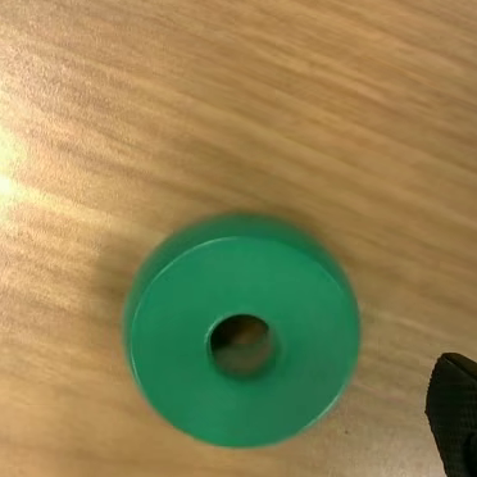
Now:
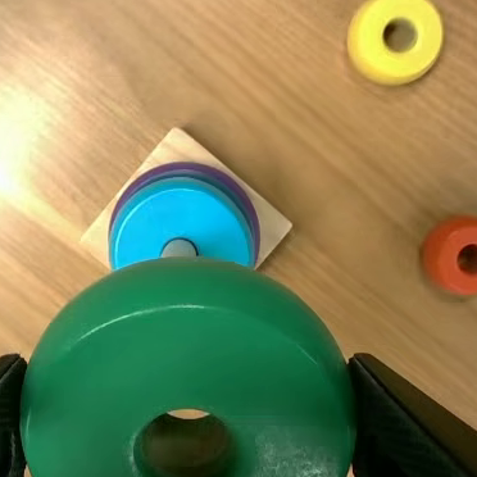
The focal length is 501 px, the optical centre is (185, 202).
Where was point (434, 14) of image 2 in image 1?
out of view
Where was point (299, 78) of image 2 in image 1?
out of view
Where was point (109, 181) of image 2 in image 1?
out of view
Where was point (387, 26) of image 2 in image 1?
out of view
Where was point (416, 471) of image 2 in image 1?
on the gripper
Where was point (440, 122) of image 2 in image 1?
out of view
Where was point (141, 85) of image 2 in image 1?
out of view
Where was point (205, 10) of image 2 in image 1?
out of view
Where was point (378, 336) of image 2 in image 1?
[221, 16]
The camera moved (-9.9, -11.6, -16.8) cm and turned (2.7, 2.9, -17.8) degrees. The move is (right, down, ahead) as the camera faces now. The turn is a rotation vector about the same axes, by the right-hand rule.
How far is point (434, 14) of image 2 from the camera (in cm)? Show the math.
Same point in image 1: out of view, so can't triangulate
Depth by eye ≈ 25.3 cm
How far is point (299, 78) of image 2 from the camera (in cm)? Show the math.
Same point in image 1: out of view, so can't triangulate
Depth by eye ≈ 27.9 cm
